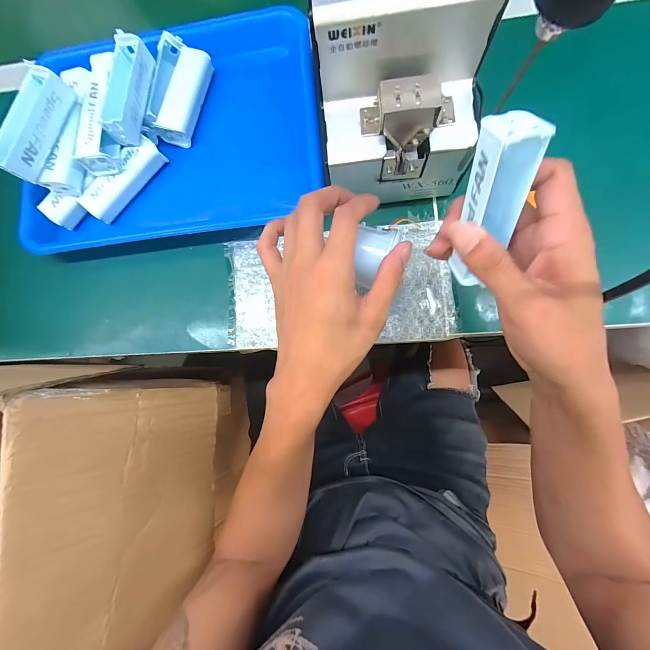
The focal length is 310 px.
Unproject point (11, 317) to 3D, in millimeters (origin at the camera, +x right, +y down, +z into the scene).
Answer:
(-396, -10, 385)

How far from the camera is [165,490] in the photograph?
0.296 m

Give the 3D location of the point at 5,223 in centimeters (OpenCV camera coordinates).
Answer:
(-38.9, -12.4, 37.1)

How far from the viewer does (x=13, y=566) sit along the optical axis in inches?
8.37

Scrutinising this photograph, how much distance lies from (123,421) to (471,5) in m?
0.427

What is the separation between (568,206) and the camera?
0.174 m

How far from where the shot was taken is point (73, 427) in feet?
0.812

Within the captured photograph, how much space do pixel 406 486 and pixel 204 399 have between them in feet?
0.943

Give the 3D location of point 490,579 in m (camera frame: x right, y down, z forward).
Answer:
(0.198, 0.305, 0.365)

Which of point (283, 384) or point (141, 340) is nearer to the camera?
point (283, 384)

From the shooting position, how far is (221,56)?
36.1 cm

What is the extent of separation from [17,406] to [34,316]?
237 millimetres

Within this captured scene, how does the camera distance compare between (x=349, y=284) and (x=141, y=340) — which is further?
(x=141, y=340)

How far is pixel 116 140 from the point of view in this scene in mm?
317

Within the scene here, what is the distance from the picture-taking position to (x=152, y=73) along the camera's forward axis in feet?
1.079

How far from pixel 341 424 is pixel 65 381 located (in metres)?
0.388

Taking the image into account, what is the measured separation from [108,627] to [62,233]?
38.0 cm

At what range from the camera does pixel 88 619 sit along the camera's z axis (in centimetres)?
23.6

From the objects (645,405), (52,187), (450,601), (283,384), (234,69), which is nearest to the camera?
(283,384)

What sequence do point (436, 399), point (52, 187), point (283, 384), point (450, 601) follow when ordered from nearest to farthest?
point (283, 384) → point (450, 601) → point (52, 187) → point (436, 399)

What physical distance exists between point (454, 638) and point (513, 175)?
0.328 metres

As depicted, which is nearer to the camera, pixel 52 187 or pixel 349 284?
pixel 349 284

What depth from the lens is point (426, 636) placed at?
0.773 feet
